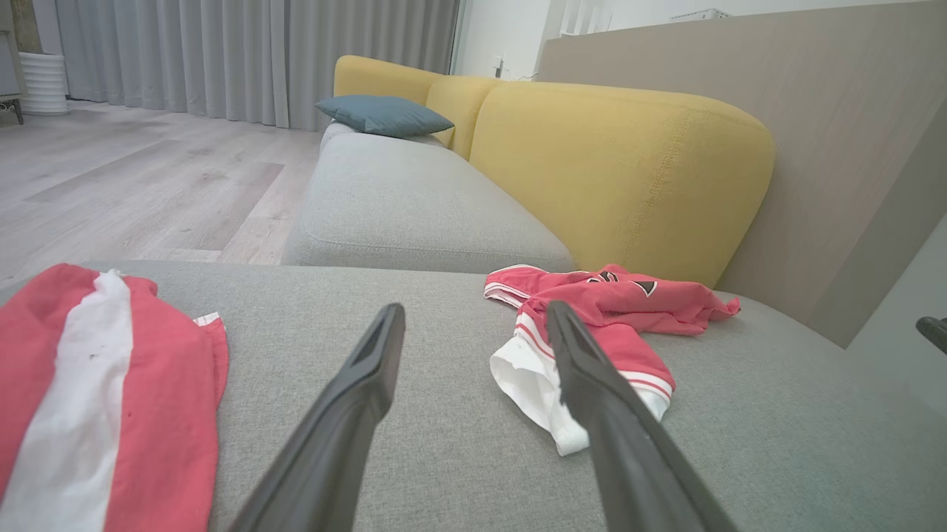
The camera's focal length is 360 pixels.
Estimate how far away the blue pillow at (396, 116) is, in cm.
168.4
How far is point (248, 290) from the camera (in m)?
0.350
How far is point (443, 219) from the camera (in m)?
0.700
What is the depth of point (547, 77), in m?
1.655
